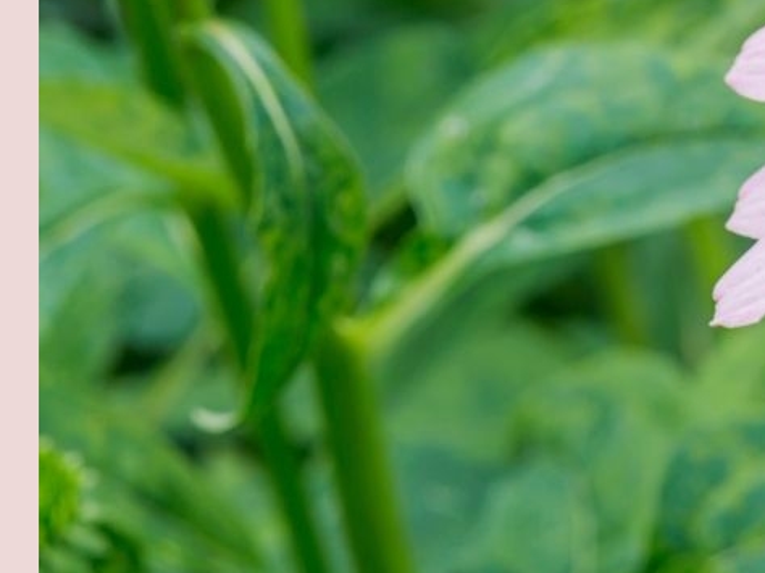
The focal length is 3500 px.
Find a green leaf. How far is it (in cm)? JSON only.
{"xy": [291, 207], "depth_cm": 32.9}
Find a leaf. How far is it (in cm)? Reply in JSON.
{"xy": [583, 129], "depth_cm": 35.8}
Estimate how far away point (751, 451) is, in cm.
37.4
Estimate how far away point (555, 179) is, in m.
0.358
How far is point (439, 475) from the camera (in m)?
0.465
